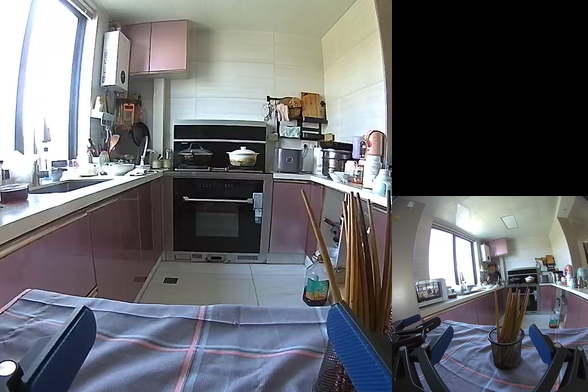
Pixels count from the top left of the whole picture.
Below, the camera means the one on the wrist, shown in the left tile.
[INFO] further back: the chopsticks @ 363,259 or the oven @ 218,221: the oven
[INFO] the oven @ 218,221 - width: 875 millimetres
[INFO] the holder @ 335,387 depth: 215 millimetres
